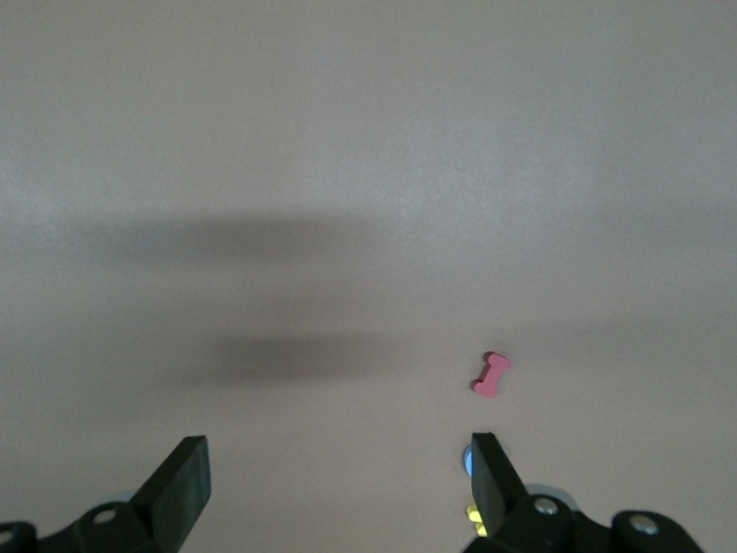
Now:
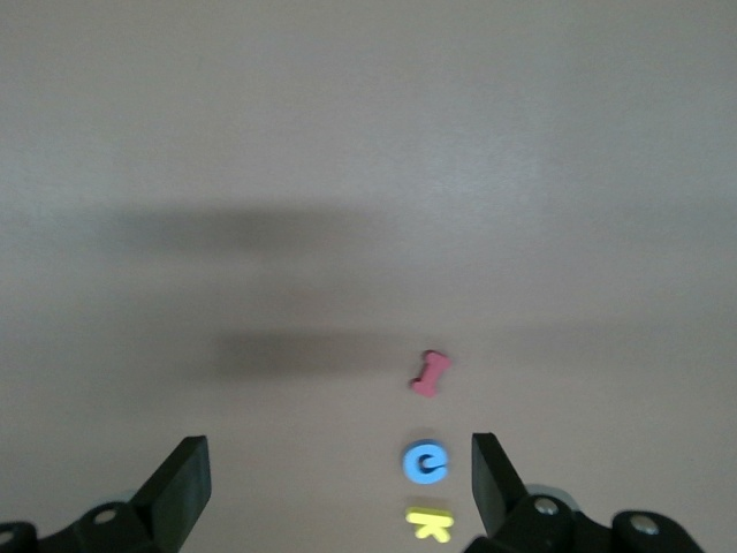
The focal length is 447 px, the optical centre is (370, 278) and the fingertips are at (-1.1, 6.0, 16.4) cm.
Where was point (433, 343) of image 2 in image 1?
[493, 345]
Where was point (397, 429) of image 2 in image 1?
[458, 429]
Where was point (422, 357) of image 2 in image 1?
[483, 359]
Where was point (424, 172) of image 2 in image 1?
[484, 180]
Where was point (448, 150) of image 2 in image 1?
[508, 159]
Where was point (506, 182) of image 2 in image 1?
[563, 189]
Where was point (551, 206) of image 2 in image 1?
[607, 211]
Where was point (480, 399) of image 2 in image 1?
[540, 399]
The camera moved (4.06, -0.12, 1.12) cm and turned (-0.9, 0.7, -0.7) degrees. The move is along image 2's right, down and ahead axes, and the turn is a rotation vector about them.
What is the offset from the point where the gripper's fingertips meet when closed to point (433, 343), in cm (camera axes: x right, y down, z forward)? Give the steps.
Same point in image 1: (493, 345)
Lens distortion: small
With the camera's turn undone = (493, 345) rotated by (0.9, -0.7, 0.7) degrees = (486, 339)
Shift in x = 486 − 433 = 53 px
Pixels from centre = 486 − 370 = 116 px
Depth = (focal length × move right − pixels from centre × move ahead) / shift = (447 × 4.06 − 116 × 1.12) / 53 = (1814.82 − 129.92) / 53 = 1684.9 / 53 = 31.8 cm
Right of the camera = (x − centre x) × depth / focal length = (433 − 370) × 31.8 / 447 = 4.5 cm
Down from the camera = (y − centre y) × depth / focal length = (343 − 278) × 31.8 / 447 = 4.6 cm
From the fingertips = (right, down, depth) − fingertips = (4.5, 4.6, 31.8) − (-1.1, 6.0, 16.4) = (5.6, -1.4, 15.4) cm
Would closing now pinch that exact spot? no
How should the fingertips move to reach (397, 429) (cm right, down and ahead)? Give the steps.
Same point in image 1: (458, 429)
Lens distortion: small
With the camera's turn undone = (458, 429) rotated by (0.9, -0.7, 0.7) degrees = (450, 422)
Shift in x = 450 − 397 = 53 px
Pixels from centre = 450 − 370 = 80 px
Depth = (focal length × move right − pixels from centre × move ahead) / shift = (447 × 4.06 − 80 × 1.12) / 53 = (1814.82 − 89.6) / 53 = 1725.22 / 53 = 32.6 cm
Right of the camera = (x − centre x) × depth / focal length = (397 − 370) × 32.6 / 447 = 2.0 cm
Down from the camera = (y − centre y) × depth / focal length = (429 − 278) × 32.6 / 447 = 11.0 cm
From the fingertips = (right, down, depth) − fingertips = (2.0, 11.0, 32.6) − (-1.1, 6.0, 16.4) = (3.1, 5.0, 16.2) cm
Would closing now pinch that exact spot? no
